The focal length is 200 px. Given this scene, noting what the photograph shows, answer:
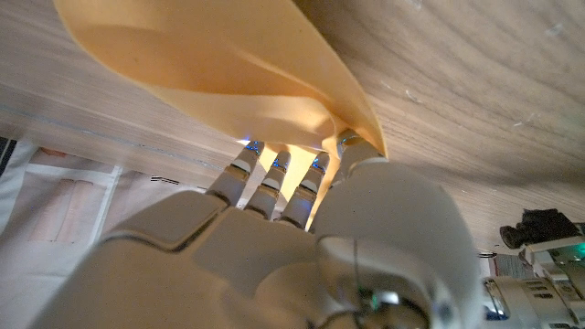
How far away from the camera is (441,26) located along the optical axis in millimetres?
74

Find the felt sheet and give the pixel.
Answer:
(228, 74)

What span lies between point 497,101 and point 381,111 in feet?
0.174

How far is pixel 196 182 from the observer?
45.0 cm

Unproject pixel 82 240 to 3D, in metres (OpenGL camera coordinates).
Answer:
(-0.492, -0.147, -0.468)

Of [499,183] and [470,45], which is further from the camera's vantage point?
[499,183]

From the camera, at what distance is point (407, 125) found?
128 millimetres

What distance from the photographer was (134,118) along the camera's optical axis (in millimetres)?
208

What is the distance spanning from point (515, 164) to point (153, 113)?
30.4 cm

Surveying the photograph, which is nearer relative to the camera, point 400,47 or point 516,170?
point 400,47

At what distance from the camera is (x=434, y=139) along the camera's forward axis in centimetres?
13.6

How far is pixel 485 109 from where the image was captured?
106 mm

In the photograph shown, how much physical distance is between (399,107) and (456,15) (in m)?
0.048

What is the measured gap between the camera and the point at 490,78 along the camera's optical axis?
89mm

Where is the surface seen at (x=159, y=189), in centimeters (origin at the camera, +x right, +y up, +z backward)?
(-32.6, -3.9, -48.5)

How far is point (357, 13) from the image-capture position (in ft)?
0.243

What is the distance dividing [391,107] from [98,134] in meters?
0.365

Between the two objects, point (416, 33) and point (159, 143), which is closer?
point (416, 33)
